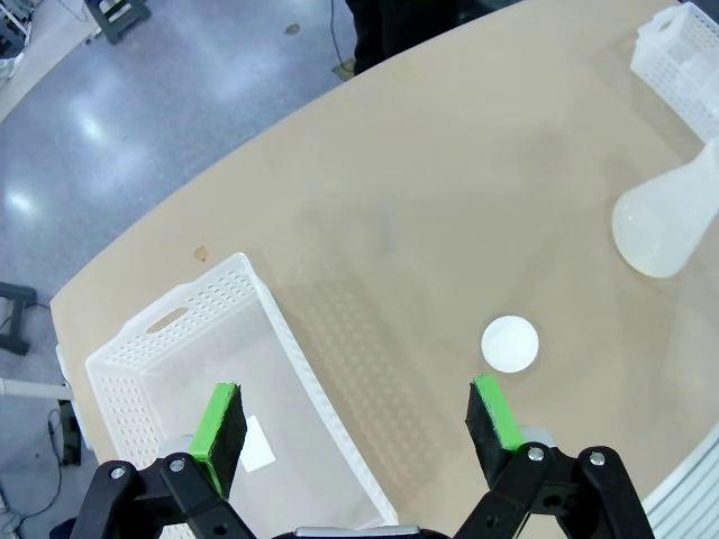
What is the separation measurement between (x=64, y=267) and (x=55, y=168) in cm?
63.7

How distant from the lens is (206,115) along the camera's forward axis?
63.89 inches

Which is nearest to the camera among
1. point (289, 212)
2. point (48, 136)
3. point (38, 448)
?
point (289, 212)

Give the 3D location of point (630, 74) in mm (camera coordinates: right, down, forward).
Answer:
(382, -283, 428)

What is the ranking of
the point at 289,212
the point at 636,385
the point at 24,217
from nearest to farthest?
the point at 636,385
the point at 289,212
the point at 24,217

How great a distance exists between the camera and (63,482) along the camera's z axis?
1.269m

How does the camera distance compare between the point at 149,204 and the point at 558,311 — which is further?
the point at 149,204

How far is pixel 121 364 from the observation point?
37.2cm

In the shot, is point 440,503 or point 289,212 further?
point 289,212

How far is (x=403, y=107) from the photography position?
45.5cm

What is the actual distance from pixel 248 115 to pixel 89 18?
5.702 ft

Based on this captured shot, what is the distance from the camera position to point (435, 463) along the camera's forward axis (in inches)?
13.56

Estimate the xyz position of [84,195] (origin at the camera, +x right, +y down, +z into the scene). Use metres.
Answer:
(-1.316, -0.387, 1.621)

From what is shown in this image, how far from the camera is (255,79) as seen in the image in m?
1.643

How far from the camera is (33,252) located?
5.242 feet

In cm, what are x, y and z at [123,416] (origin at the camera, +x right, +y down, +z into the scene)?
(-23.7, 14.1, 34.5)

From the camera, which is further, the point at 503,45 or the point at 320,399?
the point at 503,45

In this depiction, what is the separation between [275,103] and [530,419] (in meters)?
1.593

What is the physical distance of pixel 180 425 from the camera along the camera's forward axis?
1.262ft

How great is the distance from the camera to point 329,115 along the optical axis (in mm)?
466

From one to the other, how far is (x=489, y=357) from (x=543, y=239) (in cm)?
13.5

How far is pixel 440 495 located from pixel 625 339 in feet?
0.780

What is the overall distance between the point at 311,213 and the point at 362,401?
20.1 centimetres
